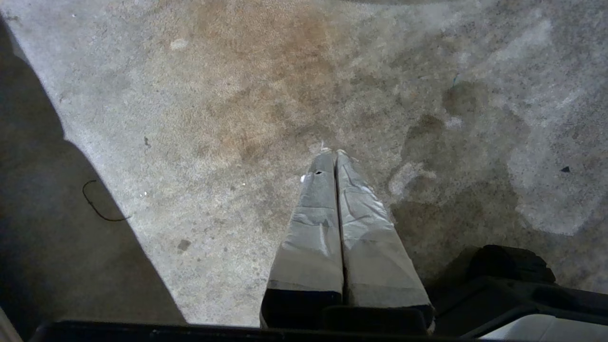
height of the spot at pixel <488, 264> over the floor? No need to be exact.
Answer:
About 0.06 meters.
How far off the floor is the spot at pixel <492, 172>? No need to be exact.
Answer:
About 0.00 meters.
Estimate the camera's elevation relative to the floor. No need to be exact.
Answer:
About 0.52 meters.
